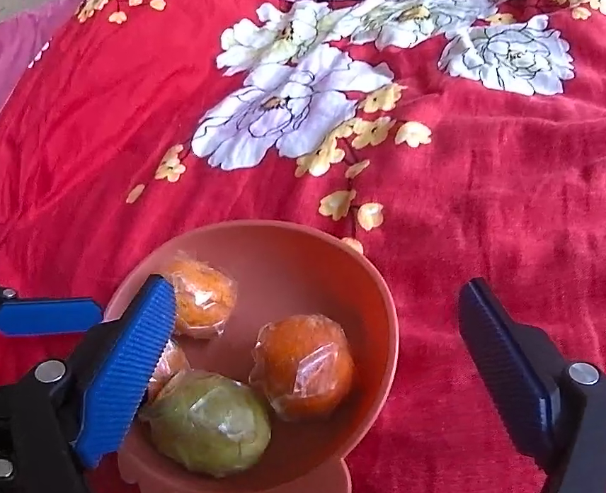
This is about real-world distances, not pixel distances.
Checking: how far is pixel (401, 438) from pixel (475, 135)?
Answer: 16.2 cm
Range to pixel (192, 83)?
Answer: 41.4 cm
How far away does pixel (83, 236) sit from the point where this was shot?
Answer: 28.5 cm
Let me check the distance from pixel (572, 109) to pixel (83, 236).
Answer: 33.3 cm
I want to know how far pixel (401, 438) is from the camera.
Answer: 14.4 cm
Would you say pixel (572, 109) sits under 11 cm away from the camera? Answer yes or no.
Answer: no
How far does pixel (464, 127) lie from the point of view of this shot?
Answer: 22.7 cm
what is distance of pixel (475, 135) to the camera
Answer: 22.0 cm
